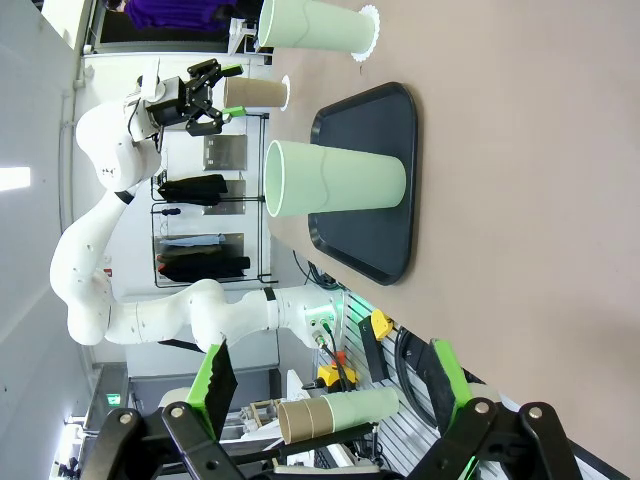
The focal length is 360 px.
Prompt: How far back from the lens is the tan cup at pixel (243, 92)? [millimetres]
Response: Close to 831 millimetres.

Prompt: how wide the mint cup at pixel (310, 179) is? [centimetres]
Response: That'd be about 7.0 centimetres.

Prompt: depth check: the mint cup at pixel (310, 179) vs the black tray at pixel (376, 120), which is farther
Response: The black tray is more distant.

